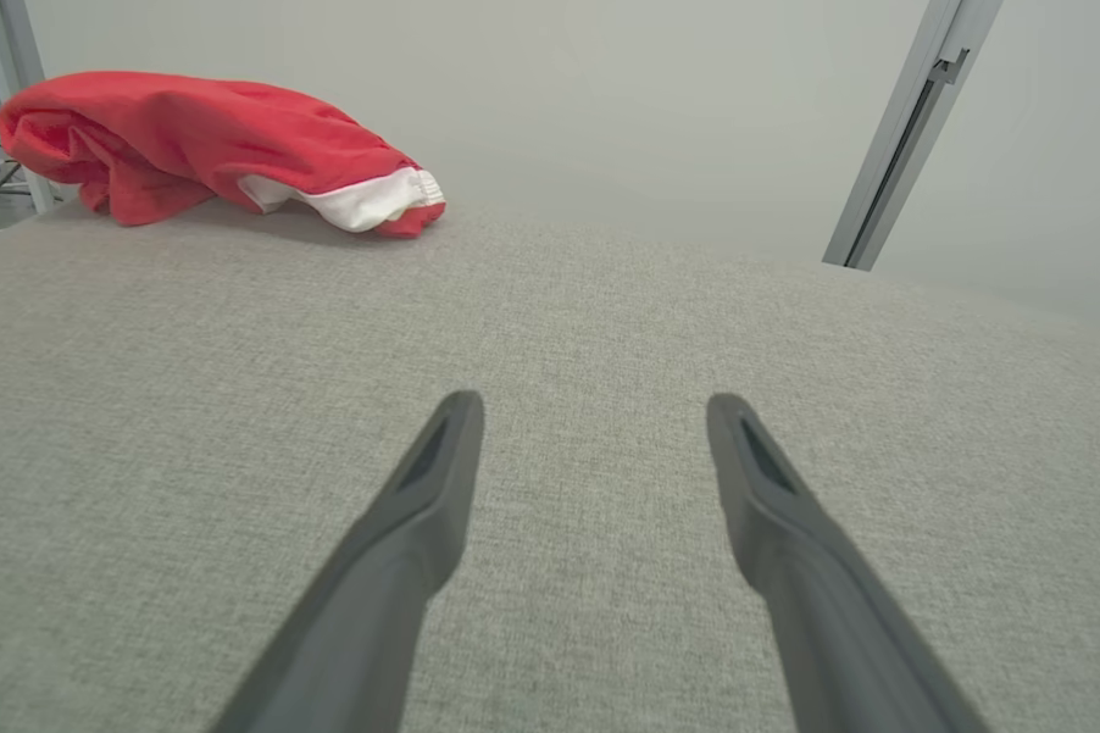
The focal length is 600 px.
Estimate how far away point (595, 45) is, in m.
0.630
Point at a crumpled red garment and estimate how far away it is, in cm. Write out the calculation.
Pixel: (201, 143)
Edge pixels: (1, 142), (416, 162)
Apparent size = √((416 - 1)² + (162 - 142)²) = 415 px
Physical size ≈ 21.5 cm
Depth = focal length × physical size / apparent size = 600 × 21.5 / 415 = 31.1 cm
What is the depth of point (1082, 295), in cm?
74.2
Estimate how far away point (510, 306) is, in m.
0.298
